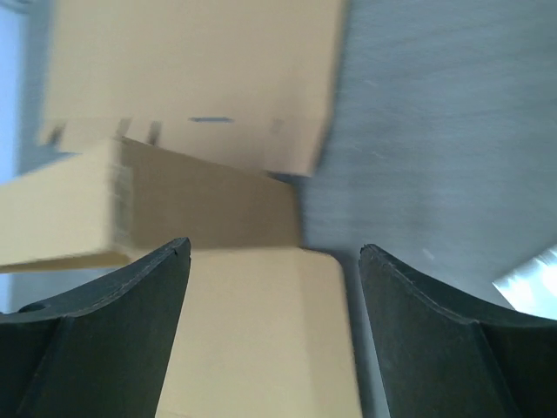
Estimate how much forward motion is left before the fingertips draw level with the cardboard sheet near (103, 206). 3 cm
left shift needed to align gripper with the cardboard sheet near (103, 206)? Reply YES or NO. YES
